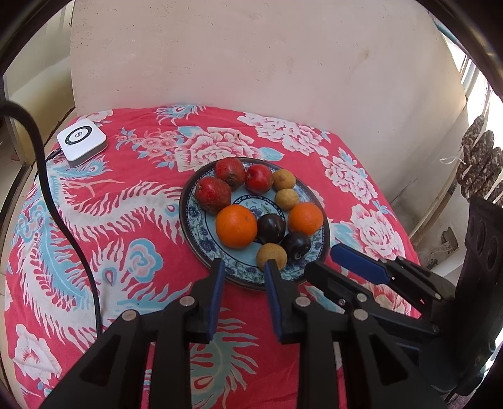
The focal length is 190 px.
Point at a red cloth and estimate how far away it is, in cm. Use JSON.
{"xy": [118, 202], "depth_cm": 15.3}
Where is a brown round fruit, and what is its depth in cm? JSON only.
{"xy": [287, 198], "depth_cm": 18.7}
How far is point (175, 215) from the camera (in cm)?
16.3
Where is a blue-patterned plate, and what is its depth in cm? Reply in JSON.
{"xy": [198, 223], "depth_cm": 16.0}
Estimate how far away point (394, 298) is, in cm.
17.1
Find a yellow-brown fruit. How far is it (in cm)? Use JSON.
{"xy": [271, 250], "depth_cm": 14.2}
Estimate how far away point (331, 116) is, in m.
0.357
